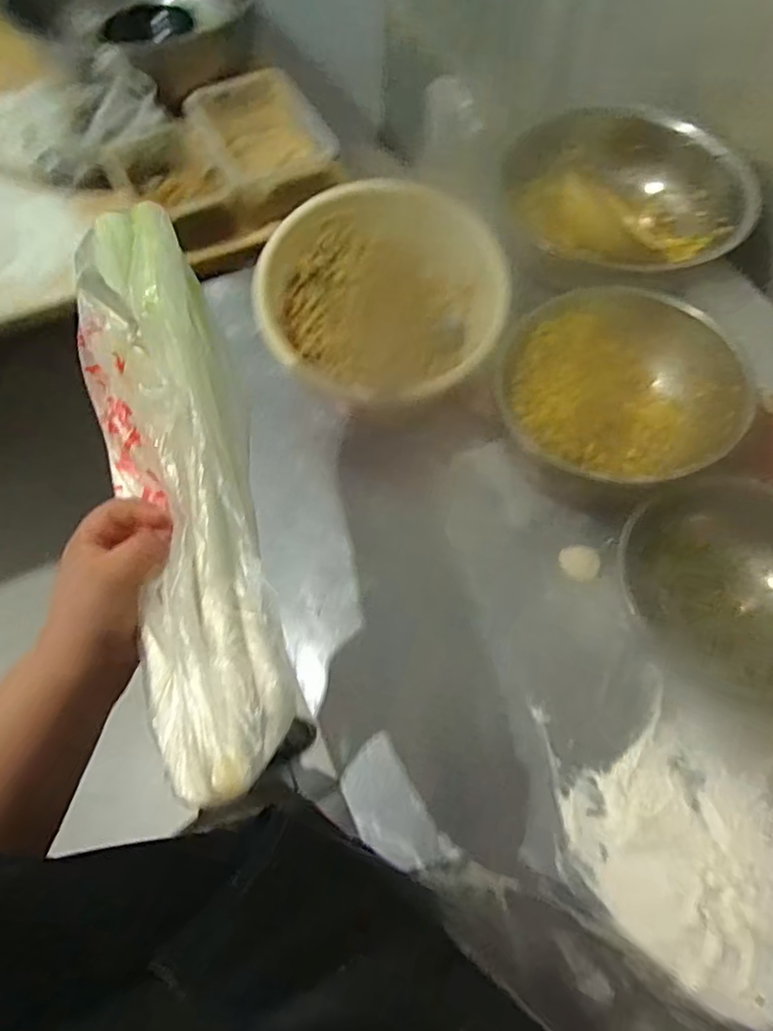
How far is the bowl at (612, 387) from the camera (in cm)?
67.7
